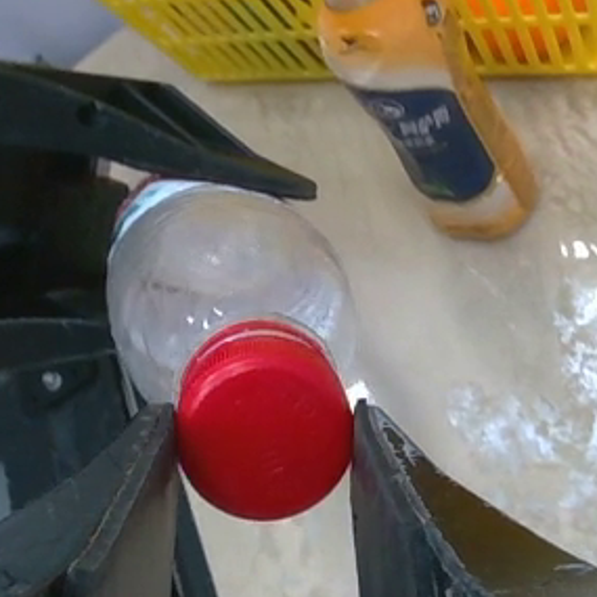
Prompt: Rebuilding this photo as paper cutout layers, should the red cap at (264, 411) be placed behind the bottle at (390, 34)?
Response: No.

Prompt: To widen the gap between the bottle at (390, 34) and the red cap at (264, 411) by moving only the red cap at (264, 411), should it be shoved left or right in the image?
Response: Left.

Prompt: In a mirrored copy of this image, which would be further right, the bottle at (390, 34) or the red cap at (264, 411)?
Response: The red cap.

